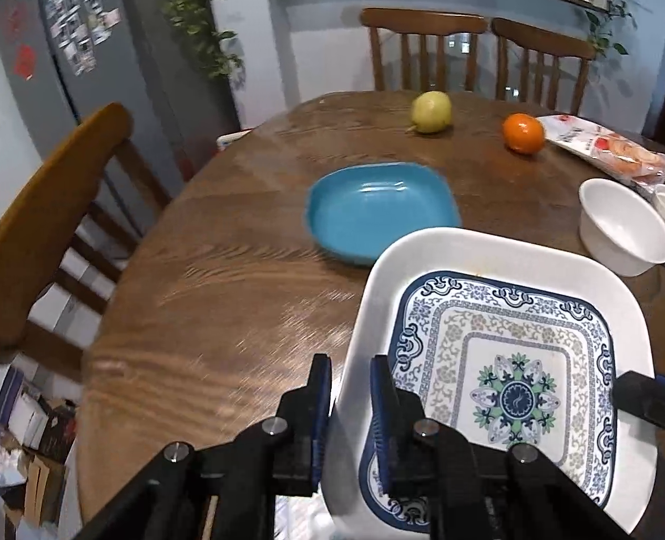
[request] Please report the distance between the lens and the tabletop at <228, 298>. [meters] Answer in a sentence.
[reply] The tabletop at <228, 298> lies at roughly 0.255 m from the camera.
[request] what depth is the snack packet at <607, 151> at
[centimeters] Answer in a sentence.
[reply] Seen from the camera, the snack packet at <607, 151> lies at a depth of 29.1 cm.
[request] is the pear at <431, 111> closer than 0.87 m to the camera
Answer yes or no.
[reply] Yes
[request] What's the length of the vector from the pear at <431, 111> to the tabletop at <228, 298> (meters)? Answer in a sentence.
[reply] From the pear at <431, 111> to the tabletop at <228, 298> it is 0.326 m.
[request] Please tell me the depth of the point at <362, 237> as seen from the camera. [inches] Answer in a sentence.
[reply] The point at <362, 237> appears at a camera distance of 10.8 in.
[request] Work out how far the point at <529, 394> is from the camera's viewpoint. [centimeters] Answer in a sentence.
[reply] Looking through the camera, the point at <529, 394> is about 11.4 cm away.
